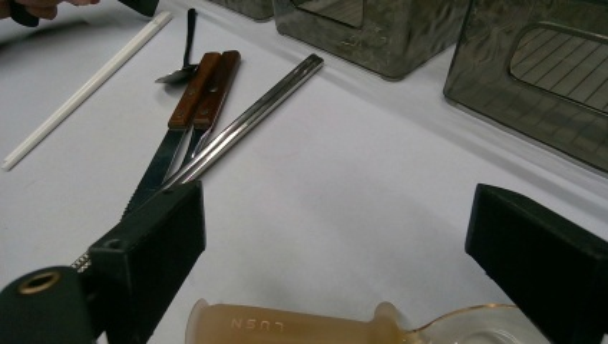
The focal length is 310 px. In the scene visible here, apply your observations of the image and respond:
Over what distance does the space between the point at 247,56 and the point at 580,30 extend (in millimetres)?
233

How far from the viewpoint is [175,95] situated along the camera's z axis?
25.5cm

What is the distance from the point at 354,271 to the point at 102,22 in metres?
0.430

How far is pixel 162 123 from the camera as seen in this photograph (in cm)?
23.1

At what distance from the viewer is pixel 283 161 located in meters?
0.192

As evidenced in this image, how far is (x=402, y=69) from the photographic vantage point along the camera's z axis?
0.232 metres

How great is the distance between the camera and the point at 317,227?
159 millimetres

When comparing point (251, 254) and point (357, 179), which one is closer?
point (251, 254)

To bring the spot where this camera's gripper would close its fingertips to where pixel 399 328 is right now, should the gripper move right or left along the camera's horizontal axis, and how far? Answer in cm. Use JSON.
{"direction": "right", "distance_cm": 2.7}

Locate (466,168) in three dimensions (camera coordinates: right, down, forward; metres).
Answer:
(0.092, -0.002, 0.175)

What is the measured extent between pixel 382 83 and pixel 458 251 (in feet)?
0.459

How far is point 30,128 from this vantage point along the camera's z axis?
0.245 m

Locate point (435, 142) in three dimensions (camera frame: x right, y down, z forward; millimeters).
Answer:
(81, -18, 191)

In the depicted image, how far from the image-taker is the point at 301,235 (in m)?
0.157

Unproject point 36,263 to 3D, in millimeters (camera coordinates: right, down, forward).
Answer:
(-139, 47, 161)

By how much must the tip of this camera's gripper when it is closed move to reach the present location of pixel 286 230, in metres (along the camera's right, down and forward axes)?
(-0.018, 0.023, 0.047)

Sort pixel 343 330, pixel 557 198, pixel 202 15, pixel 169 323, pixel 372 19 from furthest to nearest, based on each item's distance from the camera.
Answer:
pixel 202 15 → pixel 372 19 → pixel 557 198 → pixel 169 323 → pixel 343 330

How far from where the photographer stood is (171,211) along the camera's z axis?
72mm

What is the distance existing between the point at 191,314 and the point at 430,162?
147mm

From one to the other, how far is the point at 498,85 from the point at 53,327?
21.6 centimetres

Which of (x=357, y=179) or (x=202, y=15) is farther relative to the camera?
(x=202, y=15)

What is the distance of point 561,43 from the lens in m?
0.154

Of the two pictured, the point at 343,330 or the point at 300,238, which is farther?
the point at 300,238

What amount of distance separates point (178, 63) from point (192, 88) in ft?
0.233

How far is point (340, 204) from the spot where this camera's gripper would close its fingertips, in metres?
0.057

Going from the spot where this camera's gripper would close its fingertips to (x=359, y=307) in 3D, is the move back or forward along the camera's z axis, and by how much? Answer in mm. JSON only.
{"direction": "forward", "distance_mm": 19}

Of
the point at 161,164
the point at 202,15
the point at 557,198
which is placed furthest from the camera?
the point at 202,15
